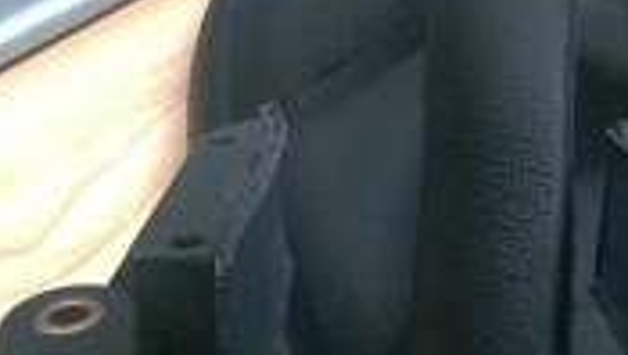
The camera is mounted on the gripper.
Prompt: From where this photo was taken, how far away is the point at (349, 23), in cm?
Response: approximately 18.4 cm

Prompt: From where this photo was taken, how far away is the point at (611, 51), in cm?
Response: approximately 18.0 cm

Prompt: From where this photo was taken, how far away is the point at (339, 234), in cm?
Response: approximately 15.1 cm

